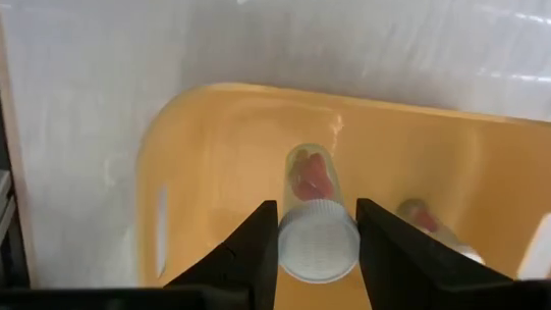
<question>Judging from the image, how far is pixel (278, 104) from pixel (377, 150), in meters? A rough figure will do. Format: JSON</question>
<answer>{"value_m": 0.07}</answer>
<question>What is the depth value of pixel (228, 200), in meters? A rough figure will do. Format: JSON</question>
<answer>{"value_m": 0.20}</answer>
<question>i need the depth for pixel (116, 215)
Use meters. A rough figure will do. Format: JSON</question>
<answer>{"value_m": 0.21}</answer>
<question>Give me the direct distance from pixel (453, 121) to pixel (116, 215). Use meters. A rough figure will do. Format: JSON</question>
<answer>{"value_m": 0.21}</answer>
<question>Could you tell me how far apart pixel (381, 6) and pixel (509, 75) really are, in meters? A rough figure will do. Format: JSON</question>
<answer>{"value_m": 0.09}</answer>
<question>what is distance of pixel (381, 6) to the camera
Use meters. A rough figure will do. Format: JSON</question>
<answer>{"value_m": 0.17}</answer>
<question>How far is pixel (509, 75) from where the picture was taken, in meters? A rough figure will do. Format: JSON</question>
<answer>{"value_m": 0.19}</answer>
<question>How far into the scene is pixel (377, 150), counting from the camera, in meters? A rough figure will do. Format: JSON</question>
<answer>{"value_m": 0.20}</answer>
